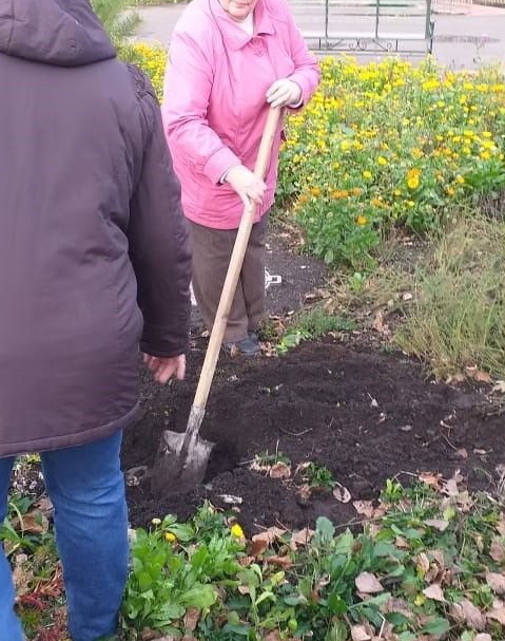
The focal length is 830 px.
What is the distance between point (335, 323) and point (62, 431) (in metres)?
2.63

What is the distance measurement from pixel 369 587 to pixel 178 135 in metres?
1.80

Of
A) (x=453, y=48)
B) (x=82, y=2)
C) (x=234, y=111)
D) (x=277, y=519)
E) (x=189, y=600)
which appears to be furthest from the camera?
(x=453, y=48)

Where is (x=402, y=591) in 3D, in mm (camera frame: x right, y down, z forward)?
(447, 810, 2474)

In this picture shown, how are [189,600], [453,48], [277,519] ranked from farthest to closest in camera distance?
[453,48]
[277,519]
[189,600]

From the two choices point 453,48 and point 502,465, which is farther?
point 453,48

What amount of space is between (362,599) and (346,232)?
108 inches

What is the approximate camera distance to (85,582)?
6.69 ft

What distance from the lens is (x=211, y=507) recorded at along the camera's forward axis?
2822 mm

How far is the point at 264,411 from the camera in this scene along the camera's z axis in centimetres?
345

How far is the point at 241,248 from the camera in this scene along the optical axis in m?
3.17

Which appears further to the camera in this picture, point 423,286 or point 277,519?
point 423,286

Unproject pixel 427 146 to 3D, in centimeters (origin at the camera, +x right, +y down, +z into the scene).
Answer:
(118, -118, 564)

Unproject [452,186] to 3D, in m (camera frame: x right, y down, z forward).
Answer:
(1.25, -0.84, 5.20)

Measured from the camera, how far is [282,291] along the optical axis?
4.66 metres

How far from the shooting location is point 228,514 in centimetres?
284

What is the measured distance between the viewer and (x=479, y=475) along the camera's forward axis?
9.95 feet

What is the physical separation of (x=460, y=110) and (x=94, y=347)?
4.92 m

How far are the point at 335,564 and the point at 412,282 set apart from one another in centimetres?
211

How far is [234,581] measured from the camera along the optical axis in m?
2.45

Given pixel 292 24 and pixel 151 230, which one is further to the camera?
pixel 292 24

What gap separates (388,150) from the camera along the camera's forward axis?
5447 millimetres

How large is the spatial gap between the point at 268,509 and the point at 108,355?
4.38ft
